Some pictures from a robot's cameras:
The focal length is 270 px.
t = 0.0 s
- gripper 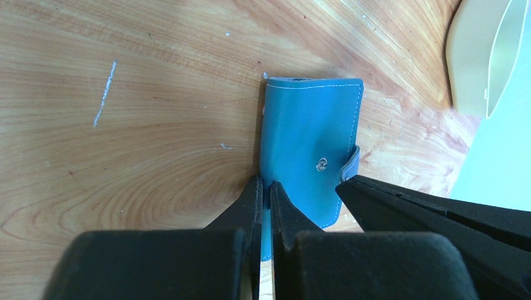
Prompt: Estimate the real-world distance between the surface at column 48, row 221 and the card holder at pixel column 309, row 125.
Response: roughly 11.8 centimetres

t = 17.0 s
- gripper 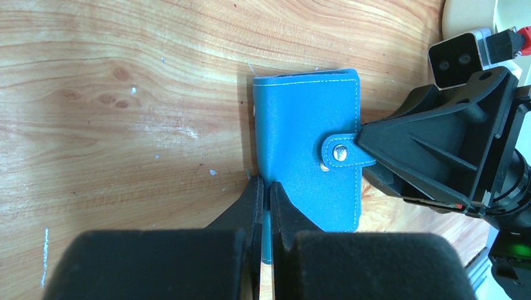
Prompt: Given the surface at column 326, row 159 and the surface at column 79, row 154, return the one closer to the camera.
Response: the surface at column 79, row 154

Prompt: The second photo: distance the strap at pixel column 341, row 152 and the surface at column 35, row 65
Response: roughly 13.6 centimetres

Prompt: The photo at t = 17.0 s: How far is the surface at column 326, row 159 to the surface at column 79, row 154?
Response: roughly 11.3 centimetres

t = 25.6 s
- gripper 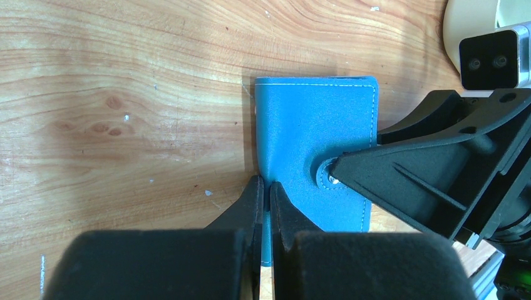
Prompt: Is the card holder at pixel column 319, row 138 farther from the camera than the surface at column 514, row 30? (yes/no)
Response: no

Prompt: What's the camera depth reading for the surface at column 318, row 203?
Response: roughly 15.1 centimetres

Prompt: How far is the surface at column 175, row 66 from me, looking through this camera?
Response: roughly 11.5 centimetres

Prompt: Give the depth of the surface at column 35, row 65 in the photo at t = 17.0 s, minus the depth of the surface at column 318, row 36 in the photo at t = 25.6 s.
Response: -7.5 centimetres

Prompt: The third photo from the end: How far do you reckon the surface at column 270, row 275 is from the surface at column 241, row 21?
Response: roughly 16.5 centimetres

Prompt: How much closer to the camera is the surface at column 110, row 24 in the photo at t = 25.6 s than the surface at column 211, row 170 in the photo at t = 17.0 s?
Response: 3.5 centimetres

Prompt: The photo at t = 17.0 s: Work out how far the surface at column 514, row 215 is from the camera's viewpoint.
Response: roughly 21.4 centimetres

